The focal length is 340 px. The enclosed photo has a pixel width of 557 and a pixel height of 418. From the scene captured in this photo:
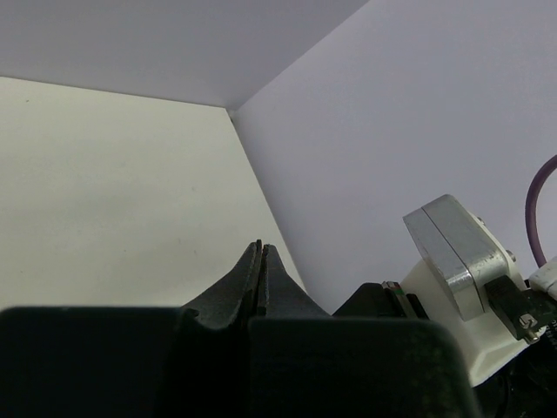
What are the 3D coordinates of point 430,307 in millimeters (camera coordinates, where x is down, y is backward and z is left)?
(47, -165, -75)

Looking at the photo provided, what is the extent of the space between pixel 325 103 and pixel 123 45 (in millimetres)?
427

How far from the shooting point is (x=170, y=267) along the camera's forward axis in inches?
22.13

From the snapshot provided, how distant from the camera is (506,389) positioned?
0.617ft

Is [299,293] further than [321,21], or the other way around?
[321,21]

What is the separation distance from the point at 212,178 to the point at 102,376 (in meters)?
0.71

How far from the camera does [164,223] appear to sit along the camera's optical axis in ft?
1.93

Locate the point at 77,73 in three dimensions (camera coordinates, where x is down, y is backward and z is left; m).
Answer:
(-0.220, -0.539, 0.319)

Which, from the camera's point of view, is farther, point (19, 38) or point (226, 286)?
point (19, 38)

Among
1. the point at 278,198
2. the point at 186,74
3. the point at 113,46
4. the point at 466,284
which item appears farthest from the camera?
the point at 278,198

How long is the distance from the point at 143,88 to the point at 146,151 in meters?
0.13

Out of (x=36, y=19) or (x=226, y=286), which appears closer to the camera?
(x=226, y=286)

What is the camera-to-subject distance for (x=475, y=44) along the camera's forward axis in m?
0.60

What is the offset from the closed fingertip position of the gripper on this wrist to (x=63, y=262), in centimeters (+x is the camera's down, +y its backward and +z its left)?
(5.0, -29.5, 27.6)

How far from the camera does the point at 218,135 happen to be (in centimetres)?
80.2

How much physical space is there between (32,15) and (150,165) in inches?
10.42

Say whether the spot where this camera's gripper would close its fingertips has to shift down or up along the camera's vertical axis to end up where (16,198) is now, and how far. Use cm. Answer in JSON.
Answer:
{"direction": "up", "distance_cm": 3.4}

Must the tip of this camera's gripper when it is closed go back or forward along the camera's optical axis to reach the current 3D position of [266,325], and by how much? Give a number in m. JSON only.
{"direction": "back", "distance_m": 0.113}

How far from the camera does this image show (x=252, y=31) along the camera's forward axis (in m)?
0.63

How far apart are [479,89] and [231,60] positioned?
1.541 ft

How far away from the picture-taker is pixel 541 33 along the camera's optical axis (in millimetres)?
550

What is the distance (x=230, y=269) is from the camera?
0.66 meters

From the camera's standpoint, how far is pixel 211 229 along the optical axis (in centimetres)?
66.5

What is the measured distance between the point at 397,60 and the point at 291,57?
23.3 cm

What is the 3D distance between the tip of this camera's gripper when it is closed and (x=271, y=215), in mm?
682

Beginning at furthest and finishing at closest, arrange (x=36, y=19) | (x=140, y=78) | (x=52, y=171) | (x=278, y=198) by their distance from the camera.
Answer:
(x=278, y=198) > (x=140, y=78) > (x=52, y=171) > (x=36, y=19)

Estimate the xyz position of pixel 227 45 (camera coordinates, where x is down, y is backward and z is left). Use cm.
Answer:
(-31.0, -63.5, 9.3)
